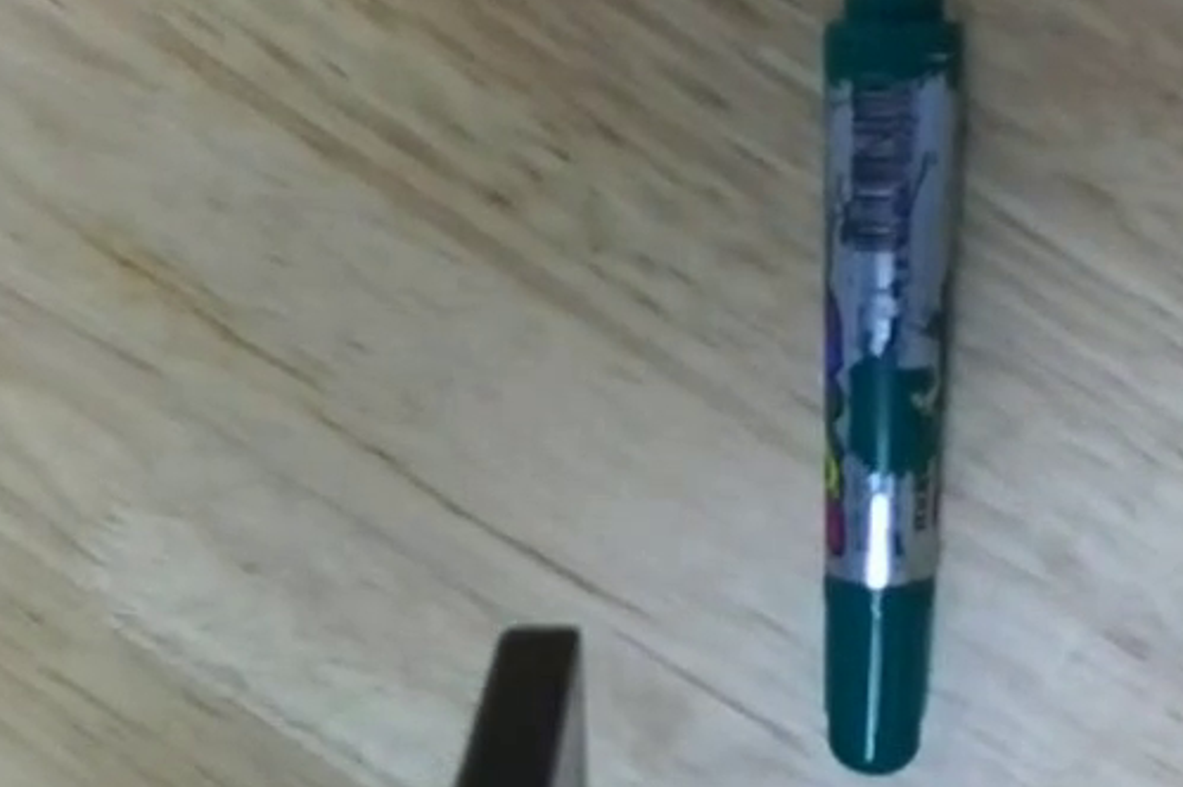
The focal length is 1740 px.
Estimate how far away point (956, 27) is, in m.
0.239
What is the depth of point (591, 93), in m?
0.264
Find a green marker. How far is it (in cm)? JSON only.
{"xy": [887, 48], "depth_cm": 23.7}
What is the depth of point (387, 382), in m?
0.283
